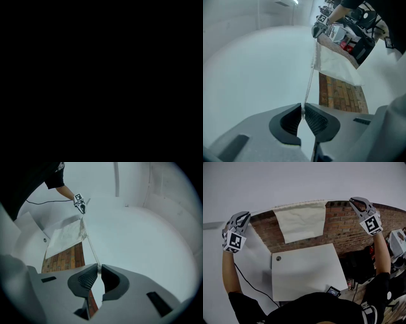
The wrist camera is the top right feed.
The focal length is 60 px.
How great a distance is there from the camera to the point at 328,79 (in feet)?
1.720

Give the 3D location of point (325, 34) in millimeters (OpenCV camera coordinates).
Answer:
(1255, -2642, 2463)

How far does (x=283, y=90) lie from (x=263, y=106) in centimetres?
10.1

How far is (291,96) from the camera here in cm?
21.6

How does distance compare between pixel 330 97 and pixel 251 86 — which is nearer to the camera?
pixel 251 86

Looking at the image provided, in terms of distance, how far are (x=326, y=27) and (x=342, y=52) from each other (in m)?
1.139

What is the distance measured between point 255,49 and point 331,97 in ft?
2.499

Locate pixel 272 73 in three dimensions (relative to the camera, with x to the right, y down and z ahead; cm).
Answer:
(-15.7, -3.4, 25.2)

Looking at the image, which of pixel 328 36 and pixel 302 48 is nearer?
pixel 302 48

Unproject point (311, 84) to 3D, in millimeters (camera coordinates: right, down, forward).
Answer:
(35, 19, 271)

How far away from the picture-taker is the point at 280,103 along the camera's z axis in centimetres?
19.0

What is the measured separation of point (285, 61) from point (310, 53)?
0.237 metres

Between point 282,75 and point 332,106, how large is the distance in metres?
0.401

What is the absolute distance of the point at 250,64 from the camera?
0.247m

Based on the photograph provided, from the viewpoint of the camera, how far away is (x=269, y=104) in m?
0.176

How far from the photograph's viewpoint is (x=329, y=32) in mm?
2069

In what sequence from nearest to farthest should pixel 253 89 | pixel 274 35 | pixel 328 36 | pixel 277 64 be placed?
pixel 253 89, pixel 277 64, pixel 274 35, pixel 328 36

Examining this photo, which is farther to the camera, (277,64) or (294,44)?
(294,44)

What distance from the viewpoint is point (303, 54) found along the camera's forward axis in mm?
419

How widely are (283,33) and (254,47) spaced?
2.125ft

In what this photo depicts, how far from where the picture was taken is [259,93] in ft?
0.607

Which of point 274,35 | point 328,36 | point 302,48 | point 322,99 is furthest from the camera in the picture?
point 328,36

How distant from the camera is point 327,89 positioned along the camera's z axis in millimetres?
457
